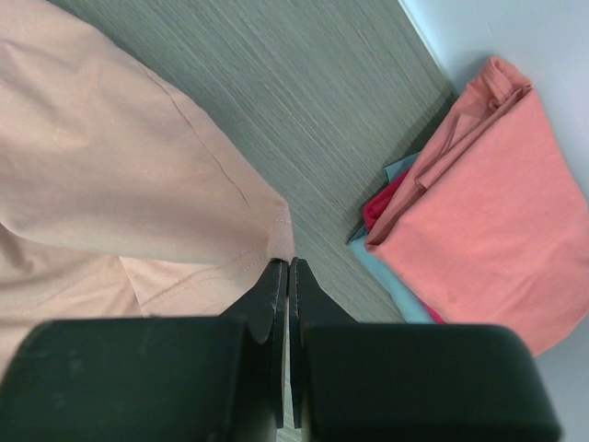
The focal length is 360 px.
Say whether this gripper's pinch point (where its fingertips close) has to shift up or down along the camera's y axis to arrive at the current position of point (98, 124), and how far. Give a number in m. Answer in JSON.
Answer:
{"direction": "up", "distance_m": 0.084}

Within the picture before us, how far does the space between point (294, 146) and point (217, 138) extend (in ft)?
0.337

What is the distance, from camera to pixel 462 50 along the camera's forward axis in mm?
379

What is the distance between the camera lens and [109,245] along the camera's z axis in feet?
0.805

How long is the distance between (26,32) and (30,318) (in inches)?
8.31

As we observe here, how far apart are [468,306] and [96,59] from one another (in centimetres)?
38.4

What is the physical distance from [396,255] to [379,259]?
0.052 ft

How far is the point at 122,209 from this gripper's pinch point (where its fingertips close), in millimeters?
155

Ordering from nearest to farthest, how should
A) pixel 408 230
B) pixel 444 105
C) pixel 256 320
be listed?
pixel 256 320 < pixel 408 230 < pixel 444 105

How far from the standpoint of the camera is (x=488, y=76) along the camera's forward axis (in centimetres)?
35.4

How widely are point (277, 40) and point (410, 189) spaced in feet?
0.616

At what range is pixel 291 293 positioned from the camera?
0.333 ft

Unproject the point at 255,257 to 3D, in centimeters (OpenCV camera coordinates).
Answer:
(-2.9, 2.7, 26.3)

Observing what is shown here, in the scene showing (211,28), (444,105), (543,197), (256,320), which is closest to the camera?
(256,320)

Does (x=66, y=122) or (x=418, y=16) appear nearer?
(x=66, y=122)

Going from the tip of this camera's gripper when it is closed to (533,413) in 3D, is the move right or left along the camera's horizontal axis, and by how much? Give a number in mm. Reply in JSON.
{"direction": "right", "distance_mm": 23}

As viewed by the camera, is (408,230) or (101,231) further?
(408,230)

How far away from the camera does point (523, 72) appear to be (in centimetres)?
35.3

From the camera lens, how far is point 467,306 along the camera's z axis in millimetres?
359

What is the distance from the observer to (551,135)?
0.363m

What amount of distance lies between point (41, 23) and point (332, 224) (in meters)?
0.285

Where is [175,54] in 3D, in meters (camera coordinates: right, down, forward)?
(-0.100, -0.137, 0.296)

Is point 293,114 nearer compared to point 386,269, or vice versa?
point 293,114

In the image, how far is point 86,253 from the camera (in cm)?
28.9

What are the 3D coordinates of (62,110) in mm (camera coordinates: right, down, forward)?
(-160, -75, 245)

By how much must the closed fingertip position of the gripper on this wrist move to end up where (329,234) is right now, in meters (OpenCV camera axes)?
(0.039, -0.004, 0.230)

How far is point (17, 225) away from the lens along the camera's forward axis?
0.244 meters
